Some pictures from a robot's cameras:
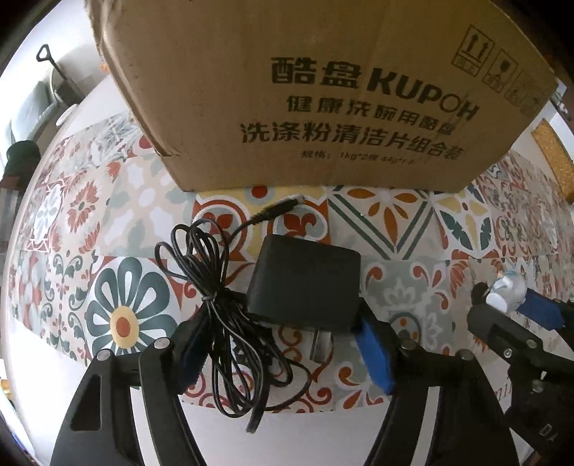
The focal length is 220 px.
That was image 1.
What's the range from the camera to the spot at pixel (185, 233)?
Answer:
around 13.8 cm
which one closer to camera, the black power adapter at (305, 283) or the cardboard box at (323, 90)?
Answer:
the cardboard box
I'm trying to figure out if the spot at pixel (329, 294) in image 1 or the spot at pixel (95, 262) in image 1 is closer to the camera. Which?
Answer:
the spot at pixel (329, 294) in image 1
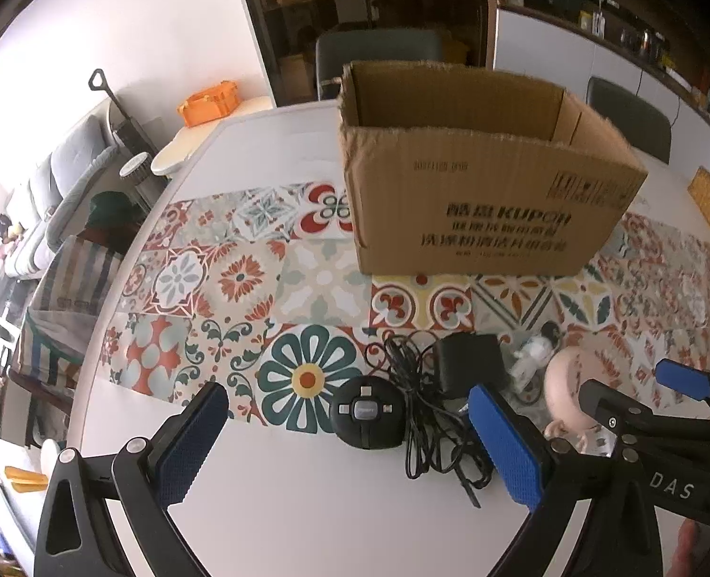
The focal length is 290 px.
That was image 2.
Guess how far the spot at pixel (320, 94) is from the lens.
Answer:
around 72.9 cm
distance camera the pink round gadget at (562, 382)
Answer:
around 16.4 cm
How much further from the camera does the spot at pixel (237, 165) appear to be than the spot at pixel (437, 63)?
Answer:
around 21.1 cm
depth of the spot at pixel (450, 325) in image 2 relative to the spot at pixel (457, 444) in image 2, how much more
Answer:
around 6.1 cm
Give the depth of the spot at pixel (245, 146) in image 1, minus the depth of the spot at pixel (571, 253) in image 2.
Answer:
-10.6 cm
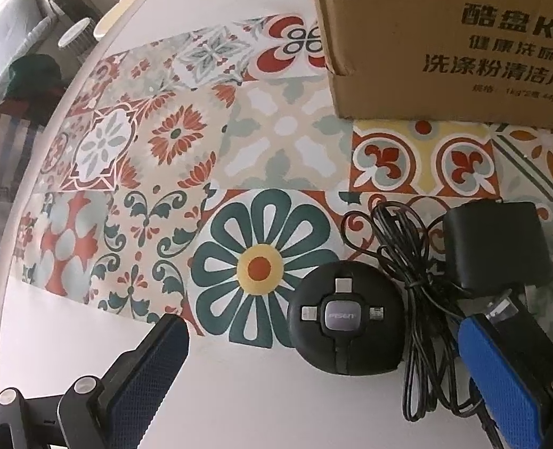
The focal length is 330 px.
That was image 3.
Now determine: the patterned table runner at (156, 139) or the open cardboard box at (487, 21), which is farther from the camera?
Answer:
the patterned table runner
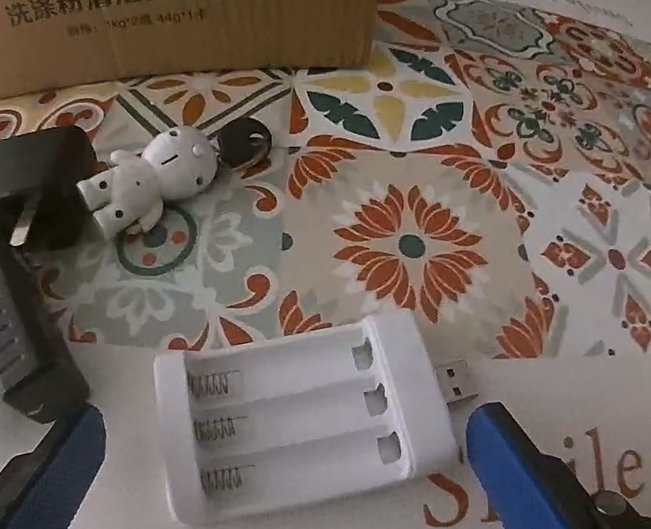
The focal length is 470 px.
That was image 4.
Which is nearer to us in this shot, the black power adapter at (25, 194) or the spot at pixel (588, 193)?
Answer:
the black power adapter at (25, 194)
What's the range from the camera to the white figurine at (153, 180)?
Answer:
around 15.0 cm
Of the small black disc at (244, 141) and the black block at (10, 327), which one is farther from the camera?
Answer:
the small black disc
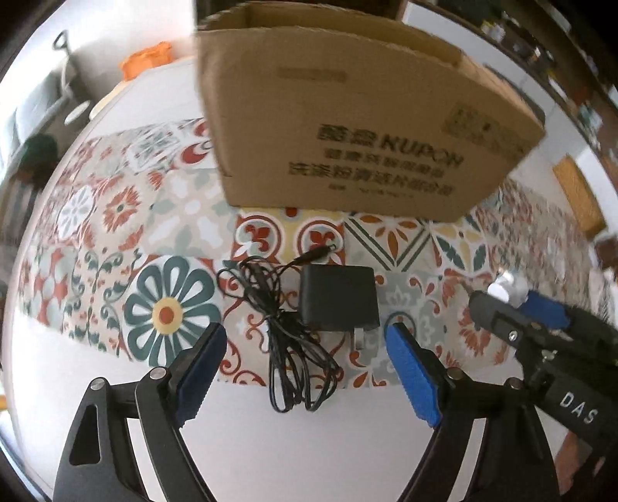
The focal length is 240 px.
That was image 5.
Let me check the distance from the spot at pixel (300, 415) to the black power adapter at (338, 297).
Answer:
around 8.9 cm
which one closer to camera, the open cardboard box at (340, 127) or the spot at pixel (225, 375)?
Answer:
the open cardboard box at (340, 127)
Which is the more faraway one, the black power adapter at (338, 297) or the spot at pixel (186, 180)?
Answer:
the spot at pixel (186, 180)
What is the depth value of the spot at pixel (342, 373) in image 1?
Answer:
around 10.9 cm
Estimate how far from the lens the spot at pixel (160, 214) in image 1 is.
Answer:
around 14.2 cm
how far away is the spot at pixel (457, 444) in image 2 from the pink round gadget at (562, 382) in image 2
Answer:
around 9.1 cm
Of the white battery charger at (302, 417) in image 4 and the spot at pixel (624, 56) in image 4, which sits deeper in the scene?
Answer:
the spot at pixel (624, 56) in image 4
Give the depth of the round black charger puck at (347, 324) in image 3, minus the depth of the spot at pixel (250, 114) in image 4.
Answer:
-6.8 cm
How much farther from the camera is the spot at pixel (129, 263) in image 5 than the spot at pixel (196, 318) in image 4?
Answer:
2.6 cm
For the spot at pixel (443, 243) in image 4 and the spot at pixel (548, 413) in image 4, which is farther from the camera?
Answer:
the spot at pixel (443, 243) in image 4
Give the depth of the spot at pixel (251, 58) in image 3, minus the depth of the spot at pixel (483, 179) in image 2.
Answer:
10.0 cm
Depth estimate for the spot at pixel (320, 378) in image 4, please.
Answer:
around 13.0 cm
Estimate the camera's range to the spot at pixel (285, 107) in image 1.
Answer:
around 8.2 cm
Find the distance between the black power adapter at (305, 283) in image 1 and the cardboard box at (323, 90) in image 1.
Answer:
around 8.7 cm
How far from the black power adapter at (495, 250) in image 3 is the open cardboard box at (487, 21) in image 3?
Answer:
around 10.7 cm
